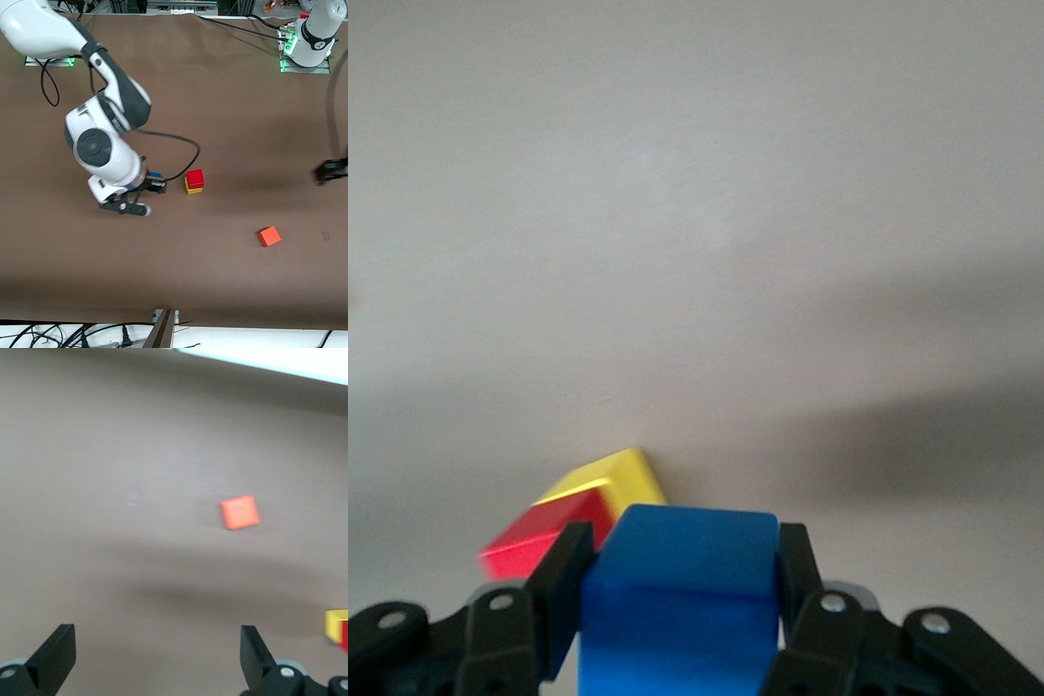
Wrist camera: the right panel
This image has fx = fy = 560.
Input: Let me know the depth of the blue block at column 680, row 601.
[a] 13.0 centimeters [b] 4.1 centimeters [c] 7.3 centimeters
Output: [a] 13.0 centimeters
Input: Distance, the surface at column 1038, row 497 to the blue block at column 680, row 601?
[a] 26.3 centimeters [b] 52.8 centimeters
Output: [a] 26.3 centimeters
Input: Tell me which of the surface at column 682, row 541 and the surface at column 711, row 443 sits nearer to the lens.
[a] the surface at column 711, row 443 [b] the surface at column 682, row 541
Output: [b] the surface at column 682, row 541
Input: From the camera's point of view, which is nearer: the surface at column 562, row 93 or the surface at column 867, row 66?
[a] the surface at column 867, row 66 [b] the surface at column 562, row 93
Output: [a] the surface at column 867, row 66
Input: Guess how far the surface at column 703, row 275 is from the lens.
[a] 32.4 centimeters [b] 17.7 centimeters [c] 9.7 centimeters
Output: [a] 32.4 centimeters
